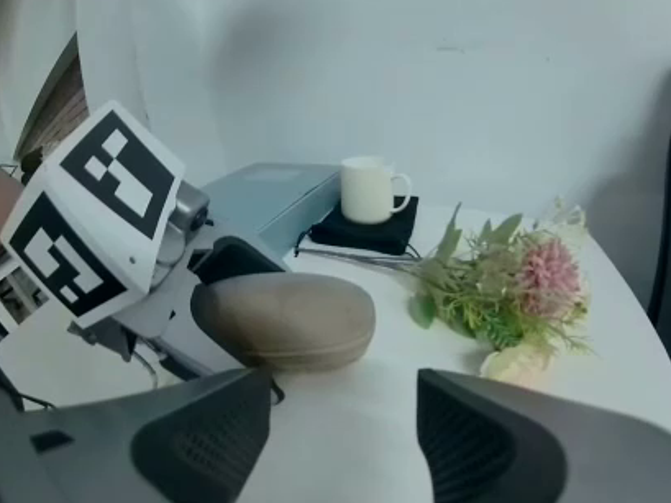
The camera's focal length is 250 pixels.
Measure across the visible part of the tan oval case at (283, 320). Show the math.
True span ~ 7.3 cm
Opposite edges: (283, 272), (283, 371)
Apparent span = 371 - 272 = 99 px
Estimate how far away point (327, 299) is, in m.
0.17
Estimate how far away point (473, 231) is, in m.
0.37
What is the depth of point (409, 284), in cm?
27.6
